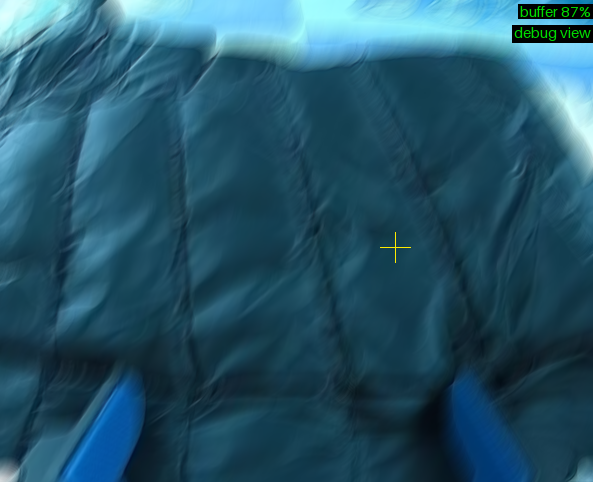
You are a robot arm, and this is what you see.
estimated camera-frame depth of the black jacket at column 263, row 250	139 mm
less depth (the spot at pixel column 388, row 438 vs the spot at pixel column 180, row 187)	The spot at pixel column 388, row 438
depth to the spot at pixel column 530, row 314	116 mm
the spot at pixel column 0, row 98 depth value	214 mm
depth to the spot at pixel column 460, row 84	176 mm
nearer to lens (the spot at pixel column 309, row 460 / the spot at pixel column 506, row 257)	The spot at pixel column 309, row 460
